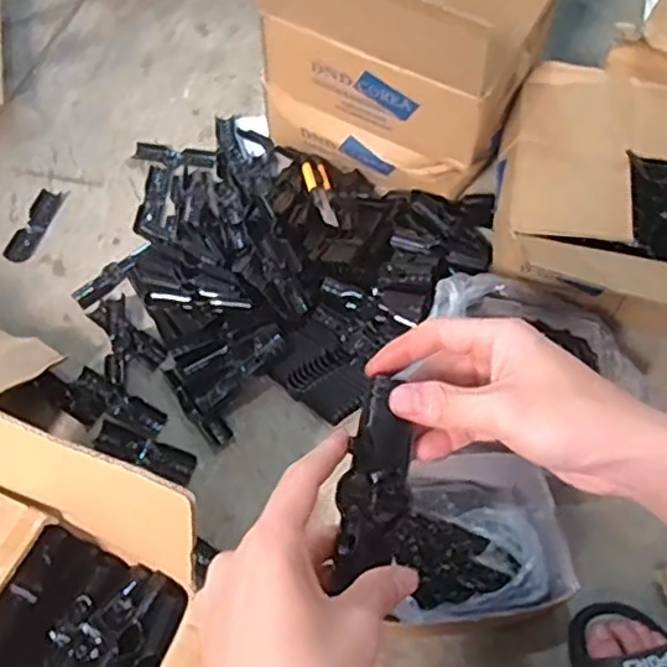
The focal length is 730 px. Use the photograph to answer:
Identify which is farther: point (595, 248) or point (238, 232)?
point (238, 232)

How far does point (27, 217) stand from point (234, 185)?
307mm

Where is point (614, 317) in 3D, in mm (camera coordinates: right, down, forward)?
(350, -22, 918)

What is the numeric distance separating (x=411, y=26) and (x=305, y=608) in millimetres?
614

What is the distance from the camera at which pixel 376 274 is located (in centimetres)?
92.7

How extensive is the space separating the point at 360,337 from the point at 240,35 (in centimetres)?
63.4

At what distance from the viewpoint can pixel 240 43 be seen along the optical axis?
120.7cm

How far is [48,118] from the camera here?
3.816 feet

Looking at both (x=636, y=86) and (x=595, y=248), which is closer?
(x=595, y=248)

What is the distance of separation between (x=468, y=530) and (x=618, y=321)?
1.105 ft

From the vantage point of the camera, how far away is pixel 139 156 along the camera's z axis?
1106mm

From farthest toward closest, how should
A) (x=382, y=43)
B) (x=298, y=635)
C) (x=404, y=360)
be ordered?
(x=382, y=43)
(x=404, y=360)
(x=298, y=635)

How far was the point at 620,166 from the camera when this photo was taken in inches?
36.04

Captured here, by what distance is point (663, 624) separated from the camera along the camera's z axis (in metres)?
0.776

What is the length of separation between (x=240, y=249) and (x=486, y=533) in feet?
1.508

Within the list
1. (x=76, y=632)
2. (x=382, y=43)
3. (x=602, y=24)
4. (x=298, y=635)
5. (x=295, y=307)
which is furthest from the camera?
(x=602, y=24)

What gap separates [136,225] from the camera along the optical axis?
1032 mm

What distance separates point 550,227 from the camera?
2.862 ft

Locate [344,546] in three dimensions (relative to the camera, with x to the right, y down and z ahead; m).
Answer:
(0.006, 0.113, 0.398)

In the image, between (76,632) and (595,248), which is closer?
(76,632)

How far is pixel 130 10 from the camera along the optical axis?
4.198 feet

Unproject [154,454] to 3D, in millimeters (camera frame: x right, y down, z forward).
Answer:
(-214, 143, 869)

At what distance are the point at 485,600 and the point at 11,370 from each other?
0.557 metres
